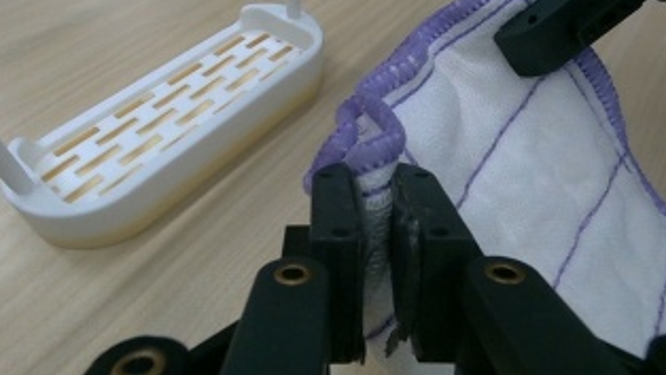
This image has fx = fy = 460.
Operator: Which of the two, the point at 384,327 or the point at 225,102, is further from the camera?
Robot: point at 225,102
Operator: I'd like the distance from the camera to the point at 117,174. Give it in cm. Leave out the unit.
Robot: 19.7
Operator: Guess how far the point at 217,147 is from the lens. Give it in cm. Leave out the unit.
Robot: 20.5
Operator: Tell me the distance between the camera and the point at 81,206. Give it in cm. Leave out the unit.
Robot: 17.1
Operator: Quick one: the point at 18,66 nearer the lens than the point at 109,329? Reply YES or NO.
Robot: NO
